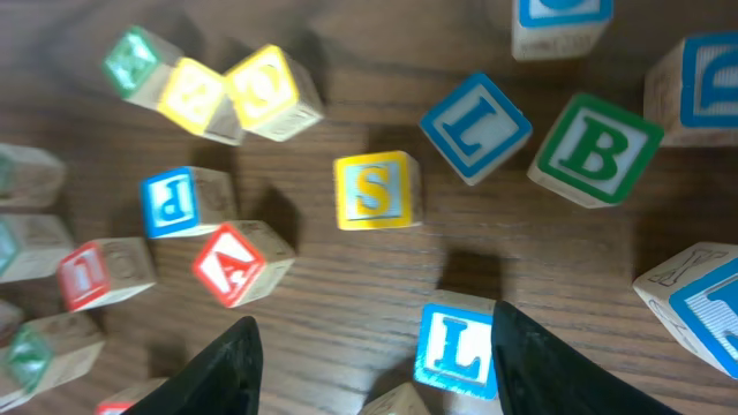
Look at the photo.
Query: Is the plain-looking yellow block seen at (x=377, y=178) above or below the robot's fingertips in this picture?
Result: above
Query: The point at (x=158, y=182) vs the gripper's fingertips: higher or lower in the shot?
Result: higher
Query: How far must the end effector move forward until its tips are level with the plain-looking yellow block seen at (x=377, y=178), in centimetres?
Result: approx. 6.9 cm
